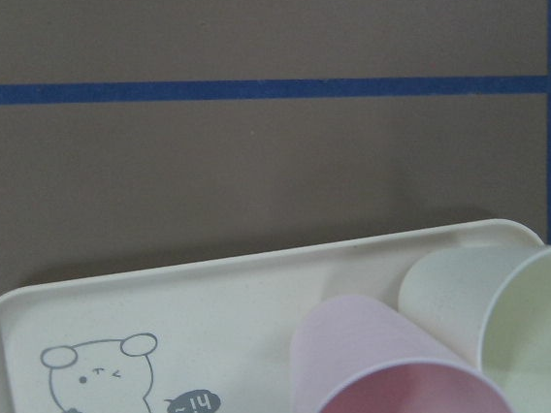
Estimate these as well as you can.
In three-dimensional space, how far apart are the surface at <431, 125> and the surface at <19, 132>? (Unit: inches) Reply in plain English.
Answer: It comes to 8.5 inches.
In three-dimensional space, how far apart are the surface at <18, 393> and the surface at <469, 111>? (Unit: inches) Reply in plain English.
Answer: It comes to 11.2 inches.
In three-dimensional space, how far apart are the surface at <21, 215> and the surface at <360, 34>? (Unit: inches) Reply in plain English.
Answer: It comes to 7.9 inches.
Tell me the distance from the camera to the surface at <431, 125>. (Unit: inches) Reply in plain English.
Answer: 9.9 inches.
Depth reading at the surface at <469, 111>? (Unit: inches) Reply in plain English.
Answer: I'd say 9.9 inches.
